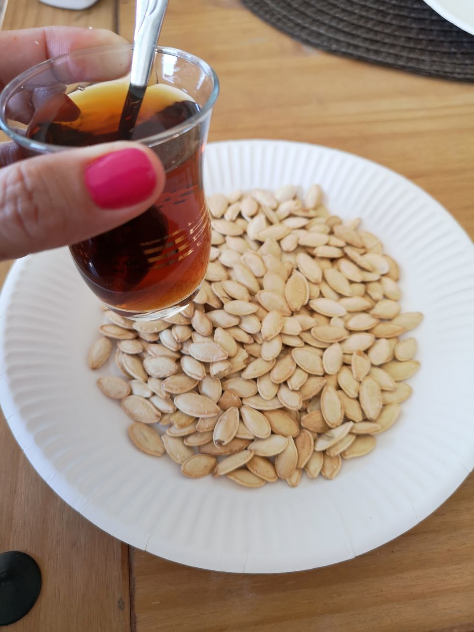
How far do you reckon the spot at pixel [112, 372] is from the pumpkin seed at [370, 397]? (in mm)
About 110 millimetres.
If I drew a straight line from the spot at pixel [423, 227] to the spot at pixel [82, 89], how long would it be? (in mm)
168 millimetres
Does the pumpkin seed at [370, 397] sit beyond the 200 millimetres mark from the camera?
yes
i need the depth for the spot at pixel [112, 372]
(in mm)
272 millimetres.
Give me the range from the camera to the spot at pixel [417, 508]. (in mm)
Maybe 225 millimetres.
What depth would a depth sensor at the camera report for the spot at pixel [82, 89]? (in mm)
Roughly 221 millimetres from the viewpoint.
Please report the distance between the lens and the spot at pixel [423, 227]. (in mm)
300 millimetres, roughly.
